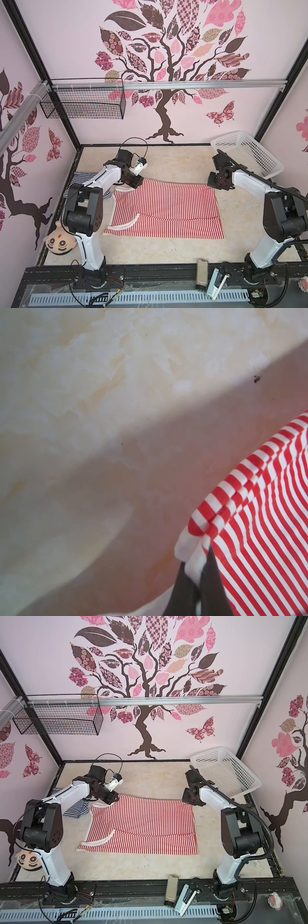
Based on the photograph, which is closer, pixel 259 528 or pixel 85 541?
pixel 259 528

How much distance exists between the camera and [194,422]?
0.525 feet

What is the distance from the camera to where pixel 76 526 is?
168 millimetres

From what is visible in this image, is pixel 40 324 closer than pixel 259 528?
No

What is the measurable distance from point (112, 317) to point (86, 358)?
41mm

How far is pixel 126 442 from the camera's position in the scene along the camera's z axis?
0.165m

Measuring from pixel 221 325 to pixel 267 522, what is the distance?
0.180m

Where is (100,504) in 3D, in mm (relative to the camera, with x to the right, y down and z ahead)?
(-43, 33, 166)

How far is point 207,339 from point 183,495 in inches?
5.51

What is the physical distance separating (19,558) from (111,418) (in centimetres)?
12.5

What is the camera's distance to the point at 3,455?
172mm

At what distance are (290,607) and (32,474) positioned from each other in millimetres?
251

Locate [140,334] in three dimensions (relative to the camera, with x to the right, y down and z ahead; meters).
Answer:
(-0.011, -0.108, 0.164)

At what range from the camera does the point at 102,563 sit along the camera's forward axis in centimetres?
16.6

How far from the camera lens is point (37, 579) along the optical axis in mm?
169

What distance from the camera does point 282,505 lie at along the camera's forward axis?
143 millimetres

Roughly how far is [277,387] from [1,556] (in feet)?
0.903

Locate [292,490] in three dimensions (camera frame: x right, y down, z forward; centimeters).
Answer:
(12.9, 2.6, 14.1)

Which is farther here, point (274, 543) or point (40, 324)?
point (40, 324)

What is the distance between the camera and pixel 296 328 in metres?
0.151

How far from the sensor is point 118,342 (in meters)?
0.166
